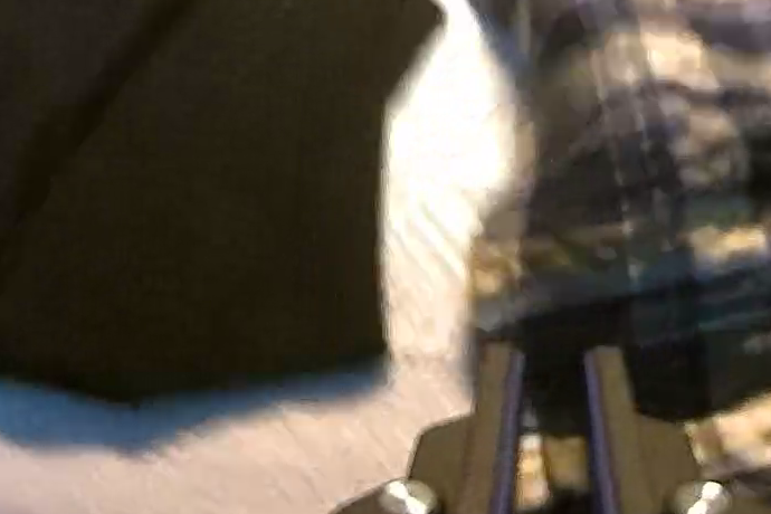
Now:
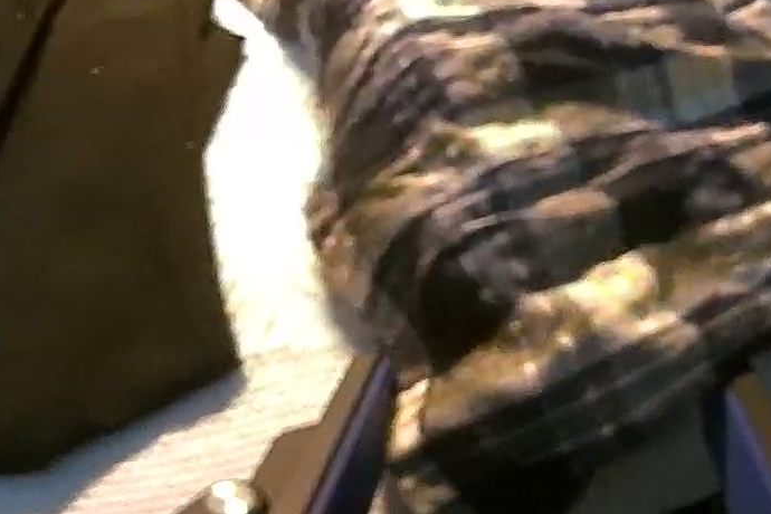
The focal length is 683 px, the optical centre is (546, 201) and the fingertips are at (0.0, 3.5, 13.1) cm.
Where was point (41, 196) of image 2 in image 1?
[195, 107]
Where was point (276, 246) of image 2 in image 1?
[443, 238]
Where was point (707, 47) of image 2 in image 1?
out of view
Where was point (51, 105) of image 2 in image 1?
[226, 14]
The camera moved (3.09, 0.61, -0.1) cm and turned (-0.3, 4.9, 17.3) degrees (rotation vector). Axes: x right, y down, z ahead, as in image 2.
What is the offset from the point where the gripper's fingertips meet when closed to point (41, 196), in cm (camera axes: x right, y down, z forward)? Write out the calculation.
Match in image 1: (195, 107)
Lens distortion: too large to triangulate
Depth: about 13.8 cm
Right of the camera: about -12.7 cm
Down from the camera: about -0.1 cm
From the fingertips = (right, down, depth) - fingertips = (-12.7, -0.1, 13.8) - (0.0, 3.5, 13.1) = (-12.7, -3.6, 0.7) cm
Would the fingertips close on that exact spot? no
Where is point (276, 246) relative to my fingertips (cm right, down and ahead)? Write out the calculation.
Match in image 1: (443, 238)
Lens distortion: too large to triangulate
Depth: about 14.8 cm
Right of the camera: about -6.2 cm
Down from the camera: about 1.0 cm
From the fingertips = (right, down, depth) - fingertips = (-6.2, 1.0, 14.8) - (0.0, 3.5, 13.1) = (-6.2, -2.5, 1.7) cm
Would the fingertips close on that exact spot? no
